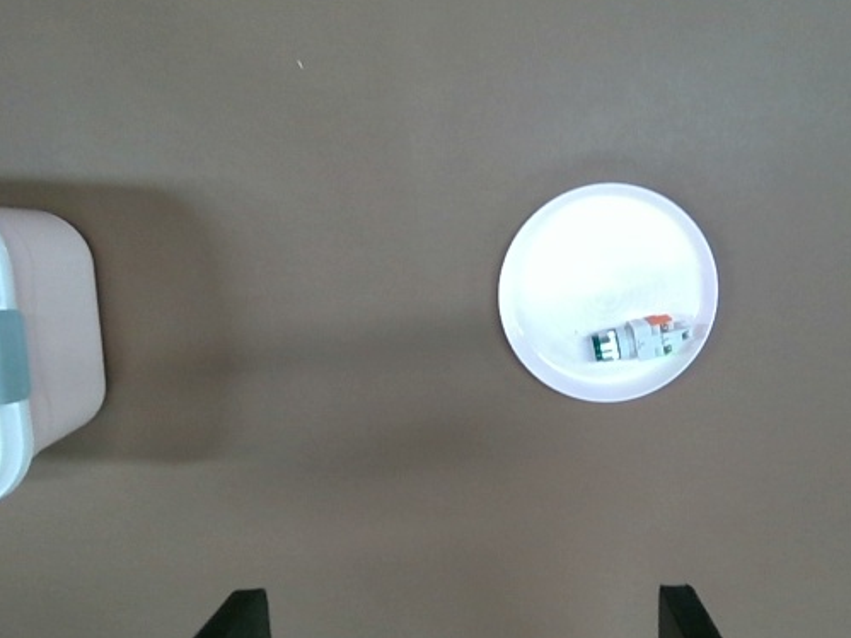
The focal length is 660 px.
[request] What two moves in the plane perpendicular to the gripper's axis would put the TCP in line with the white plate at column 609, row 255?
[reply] 4.0 inches right, 4.0 inches up.
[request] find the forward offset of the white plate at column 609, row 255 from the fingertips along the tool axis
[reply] 16.3 inches.
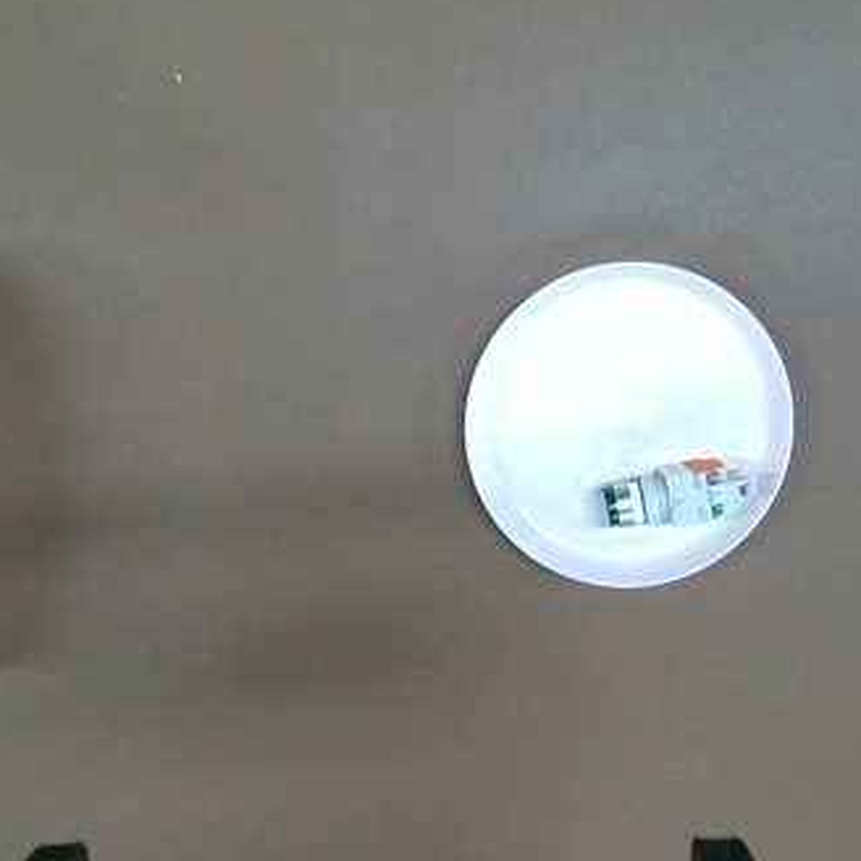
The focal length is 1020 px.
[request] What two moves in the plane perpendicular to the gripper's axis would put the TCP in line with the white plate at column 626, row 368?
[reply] 4.3 inches right, 3.1 inches up.
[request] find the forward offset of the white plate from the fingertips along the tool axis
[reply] 16.9 inches.
